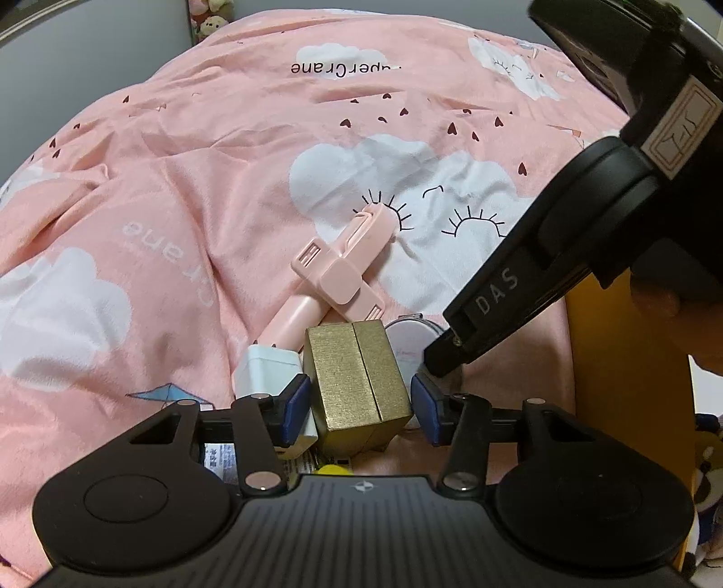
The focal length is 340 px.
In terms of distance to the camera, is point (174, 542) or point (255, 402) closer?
point (174, 542)

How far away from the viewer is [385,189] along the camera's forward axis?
0.289m

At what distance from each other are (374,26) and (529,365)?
0.607m

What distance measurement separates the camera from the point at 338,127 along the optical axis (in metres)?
0.278

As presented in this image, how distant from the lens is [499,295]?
9.2cm

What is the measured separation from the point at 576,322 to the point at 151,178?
1.188 feet

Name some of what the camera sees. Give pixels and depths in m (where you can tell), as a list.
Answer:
- white charger block [268,370]: 0.170 m
- pink selfie stick [342,267]: 0.221 m
- gold box [357,375]: 0.155 m
- mirror [410,339]

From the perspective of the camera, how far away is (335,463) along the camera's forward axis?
0.175m

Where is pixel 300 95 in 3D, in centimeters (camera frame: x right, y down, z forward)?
(-7.6, -25.7, 35.7)

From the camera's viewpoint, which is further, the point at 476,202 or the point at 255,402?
the point at 476,202

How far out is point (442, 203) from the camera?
28.7 cm

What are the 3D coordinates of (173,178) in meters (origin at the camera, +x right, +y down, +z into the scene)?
(-0.160, -0.105, 0.240)

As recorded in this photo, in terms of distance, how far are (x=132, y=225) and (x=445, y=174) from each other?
268 millimetres

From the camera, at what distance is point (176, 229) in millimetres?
212

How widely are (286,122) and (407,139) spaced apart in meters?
0.118

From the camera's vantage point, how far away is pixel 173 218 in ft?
0.707

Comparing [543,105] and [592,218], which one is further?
[543,105]

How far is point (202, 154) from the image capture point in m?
0.258
